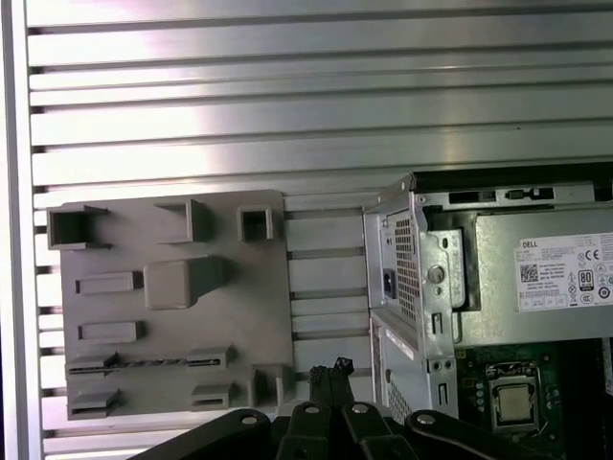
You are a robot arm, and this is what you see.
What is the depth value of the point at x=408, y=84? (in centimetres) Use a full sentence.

From the viewpoint of this photo, the point at x=408, y=84 is 38.2 cm away.

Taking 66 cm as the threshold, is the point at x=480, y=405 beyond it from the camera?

no

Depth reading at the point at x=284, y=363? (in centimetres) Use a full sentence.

Seen from the camera, the point at x=284, y=363 lies at a depth of 36.5 cm.

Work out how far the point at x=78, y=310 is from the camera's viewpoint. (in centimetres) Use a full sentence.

Measured from the camera, the point at x=78, y=310 is 36.1 cm away.

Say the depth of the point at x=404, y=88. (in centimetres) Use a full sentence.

The distance from the camera to the point at x=404, y=88 is 38.1 cm.

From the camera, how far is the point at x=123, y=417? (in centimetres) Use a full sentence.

Measured from the camera, the point at x=123, y=417 is 36.5 cm away.

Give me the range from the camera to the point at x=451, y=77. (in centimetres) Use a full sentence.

In camera coordinates, the point at x=451, y=77 has a depth of 38.3 cm.

